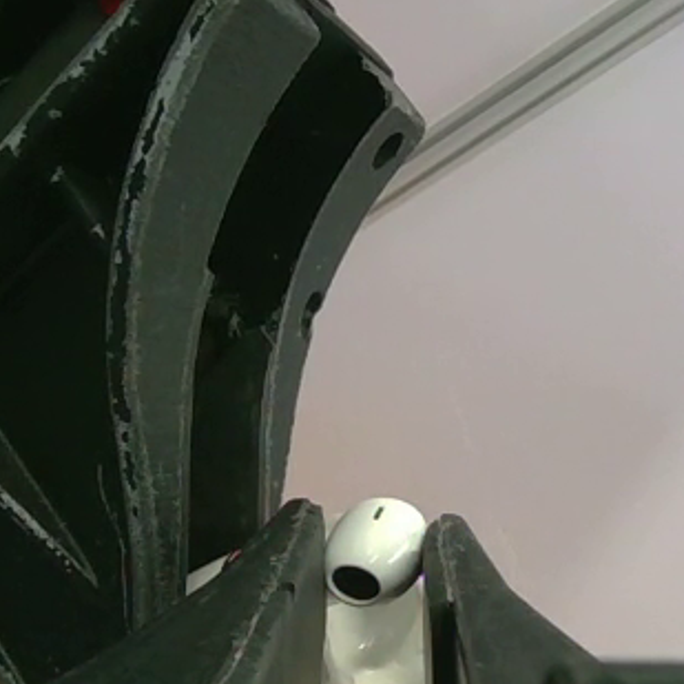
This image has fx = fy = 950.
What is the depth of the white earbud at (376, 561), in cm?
14.1
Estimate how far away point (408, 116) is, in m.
0.163
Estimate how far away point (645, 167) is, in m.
0.737
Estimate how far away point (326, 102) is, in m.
0.156
